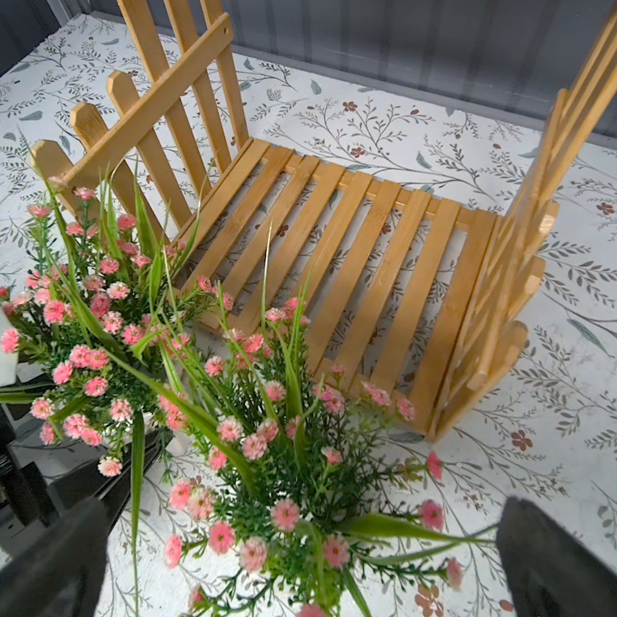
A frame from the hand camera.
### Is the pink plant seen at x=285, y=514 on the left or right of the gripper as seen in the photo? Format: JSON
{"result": "left"}

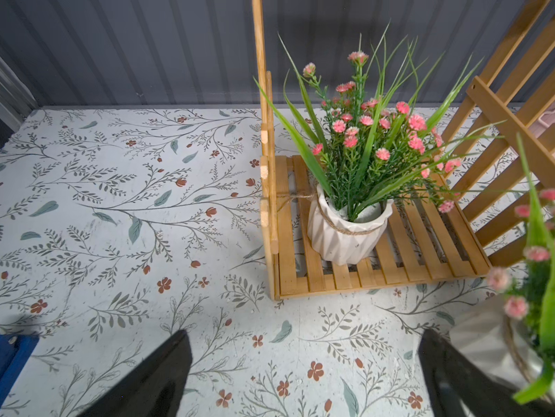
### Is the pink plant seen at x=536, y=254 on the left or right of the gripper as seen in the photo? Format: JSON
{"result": "right"}

